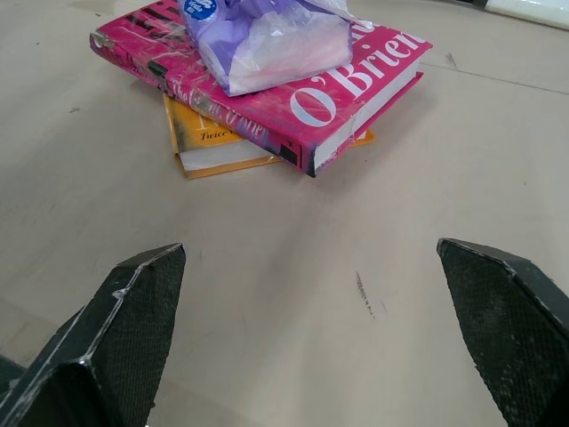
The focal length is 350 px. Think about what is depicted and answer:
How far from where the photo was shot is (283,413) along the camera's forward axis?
16.1 cm

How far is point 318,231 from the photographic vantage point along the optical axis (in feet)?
0.736

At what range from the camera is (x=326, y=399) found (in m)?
0.164

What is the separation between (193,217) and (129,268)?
0.158m

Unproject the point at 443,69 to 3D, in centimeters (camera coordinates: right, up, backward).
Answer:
(16.0, 14.3, -34.3)

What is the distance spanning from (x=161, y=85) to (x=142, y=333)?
233mm

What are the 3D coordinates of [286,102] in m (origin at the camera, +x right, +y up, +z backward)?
(0.003, 0.072, -0.225)

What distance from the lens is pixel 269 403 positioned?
16.3cm

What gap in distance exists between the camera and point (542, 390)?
2.41 inches

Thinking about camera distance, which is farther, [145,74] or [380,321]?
[145,74]

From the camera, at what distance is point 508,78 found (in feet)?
1.095

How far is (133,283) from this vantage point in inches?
2.76

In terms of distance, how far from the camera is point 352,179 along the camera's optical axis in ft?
0.832

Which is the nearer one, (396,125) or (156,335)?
(156,335)

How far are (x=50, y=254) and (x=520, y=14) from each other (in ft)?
1.780

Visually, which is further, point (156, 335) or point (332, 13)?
point (332, 13)

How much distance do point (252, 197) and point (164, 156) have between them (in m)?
0.081

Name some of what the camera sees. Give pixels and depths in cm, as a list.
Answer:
- pink book [347,80]: 24.0 cm
